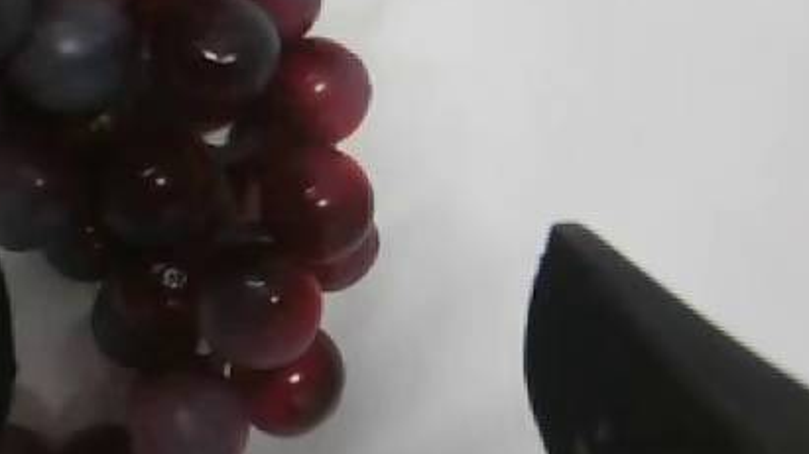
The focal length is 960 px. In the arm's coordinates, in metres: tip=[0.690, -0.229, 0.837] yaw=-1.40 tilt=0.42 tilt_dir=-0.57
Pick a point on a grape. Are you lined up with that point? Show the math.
Grape: pixel (148, 168)
Where the gripper would land: (269, 304)
Offset right in the image ≈ -0.015 m
Offset up in the image ≈ 0.018 m
Image right, in the arm's axes = (cos(yaw), sin(yaw)) = (cos(-1.40), sin(-1.40)) = (0.170, -0.985)
Image up, in the arm's axes = (-sin(yaw), cos(yaw)) = (0.985, 0.170)
Move = offset right × image right + offset up × image up = -0.015 × (0.170, -0.985) + 0.018 × (0.985, 0.170) = (0.015, 0.018) m
Goal = tip + move = (0.690, -0.229) + (0.015, 0.018) = (0.705, -0.211) m
Distance to move = √(0.015² + 0.018²) = 0.023 m
Lined up (within 0.02 m)? 0.023 ≥ 0.02, so no
